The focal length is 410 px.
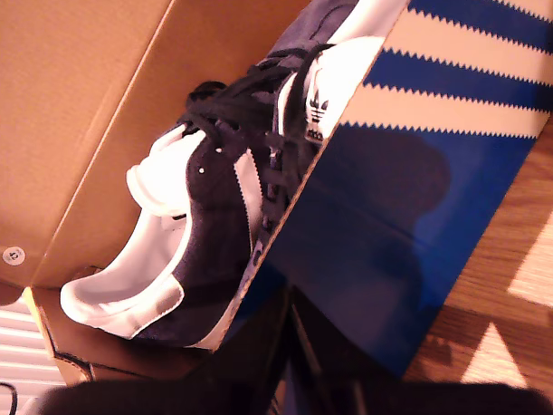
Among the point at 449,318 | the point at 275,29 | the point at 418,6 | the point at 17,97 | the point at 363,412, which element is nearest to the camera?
the point at 363,412

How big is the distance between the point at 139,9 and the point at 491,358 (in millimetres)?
255

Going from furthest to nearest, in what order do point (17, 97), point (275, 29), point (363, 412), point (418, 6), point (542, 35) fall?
point (275, 29)
point (17, 97)
point (542, 35)
point (418, 6)
point (363, 412)

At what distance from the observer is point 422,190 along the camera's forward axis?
145 mm

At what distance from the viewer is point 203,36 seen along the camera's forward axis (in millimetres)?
267

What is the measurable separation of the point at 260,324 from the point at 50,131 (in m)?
0.203

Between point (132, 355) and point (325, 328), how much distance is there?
173 millimetres

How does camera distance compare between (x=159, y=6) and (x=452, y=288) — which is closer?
(x=452, y=288)

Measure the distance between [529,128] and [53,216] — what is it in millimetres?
263

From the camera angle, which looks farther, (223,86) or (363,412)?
(223,86)

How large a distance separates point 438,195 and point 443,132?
2.5cm

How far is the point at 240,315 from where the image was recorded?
118mm

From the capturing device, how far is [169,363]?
0.244 metres

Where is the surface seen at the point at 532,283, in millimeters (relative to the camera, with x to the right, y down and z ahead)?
(106, 31, 170)

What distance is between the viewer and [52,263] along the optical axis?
0.876ft

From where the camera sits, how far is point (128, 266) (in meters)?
0.249

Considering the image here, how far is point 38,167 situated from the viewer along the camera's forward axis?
0.246 metres

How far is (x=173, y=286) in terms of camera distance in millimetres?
215

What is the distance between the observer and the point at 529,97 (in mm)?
163

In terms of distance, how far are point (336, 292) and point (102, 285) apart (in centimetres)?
15.7

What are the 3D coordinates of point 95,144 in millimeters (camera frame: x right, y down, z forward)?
(-112, -39, 257)

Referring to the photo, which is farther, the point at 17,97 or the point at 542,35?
the point at 17,97

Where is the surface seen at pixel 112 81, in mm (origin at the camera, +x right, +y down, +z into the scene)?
(-98, -76, 249)
